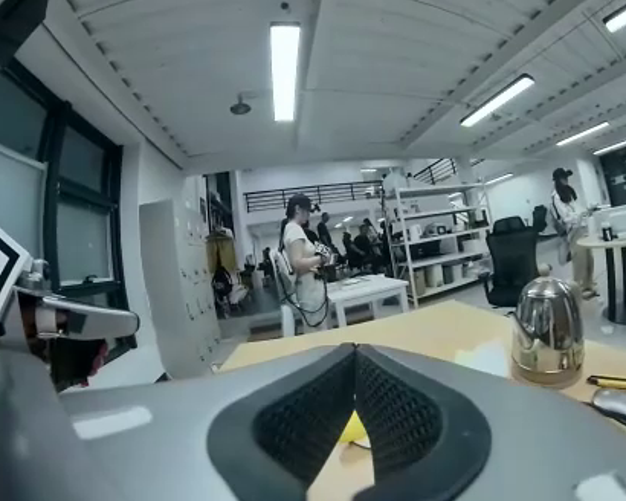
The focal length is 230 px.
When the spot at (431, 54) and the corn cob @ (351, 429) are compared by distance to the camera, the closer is the corn cob @ (351, 429).
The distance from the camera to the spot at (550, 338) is 0.3 metres.
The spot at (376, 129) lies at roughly 3.2 metres from the camera.
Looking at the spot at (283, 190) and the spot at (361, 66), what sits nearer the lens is the spot at (361, 66).
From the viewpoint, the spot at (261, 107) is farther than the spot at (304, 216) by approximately 0.5 metres.
